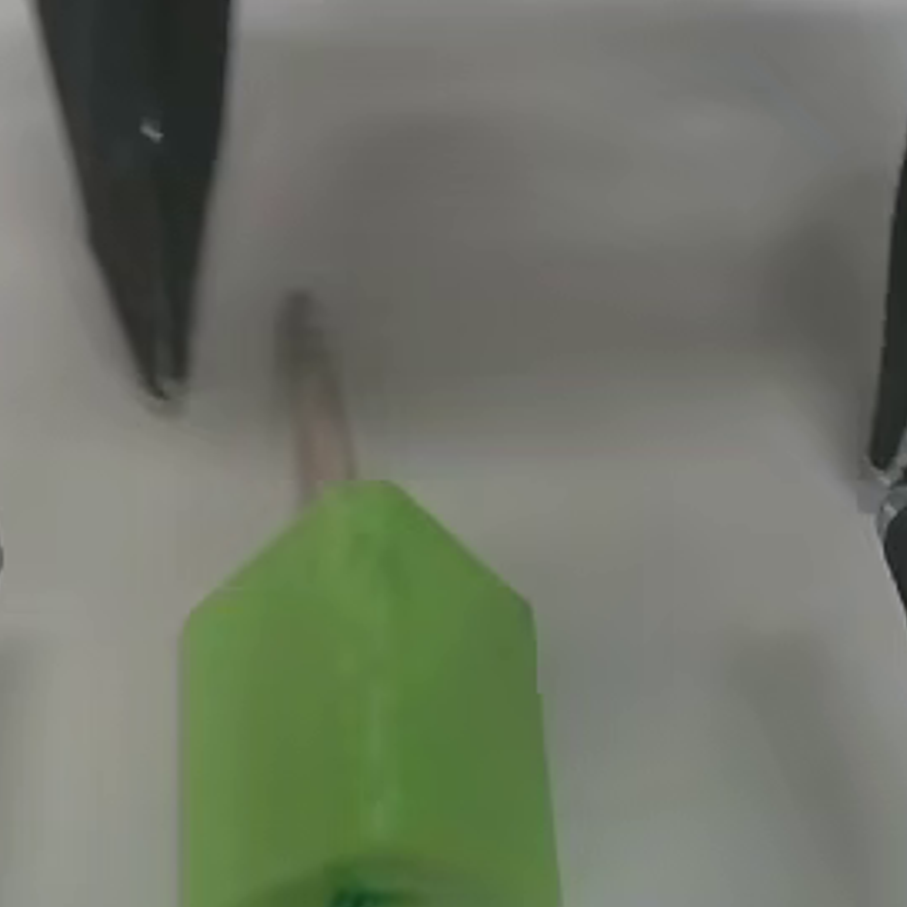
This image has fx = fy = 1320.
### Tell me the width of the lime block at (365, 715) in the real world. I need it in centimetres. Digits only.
3.0

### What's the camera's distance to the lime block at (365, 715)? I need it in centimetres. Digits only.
9.0

